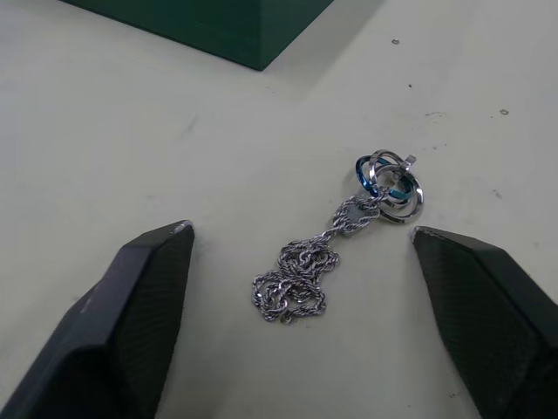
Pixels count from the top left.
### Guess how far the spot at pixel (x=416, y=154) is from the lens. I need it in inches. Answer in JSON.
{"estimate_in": 5.0}

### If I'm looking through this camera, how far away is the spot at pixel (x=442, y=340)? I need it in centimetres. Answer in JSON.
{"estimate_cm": 8.9}

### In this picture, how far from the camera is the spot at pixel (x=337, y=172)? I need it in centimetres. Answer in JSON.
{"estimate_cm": 12.1}

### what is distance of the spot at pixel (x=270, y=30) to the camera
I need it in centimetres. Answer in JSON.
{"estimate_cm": 14.8}

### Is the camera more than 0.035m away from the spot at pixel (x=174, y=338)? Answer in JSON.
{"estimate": true}

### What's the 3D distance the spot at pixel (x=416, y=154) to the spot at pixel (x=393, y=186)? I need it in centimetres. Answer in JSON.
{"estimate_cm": 2.2}

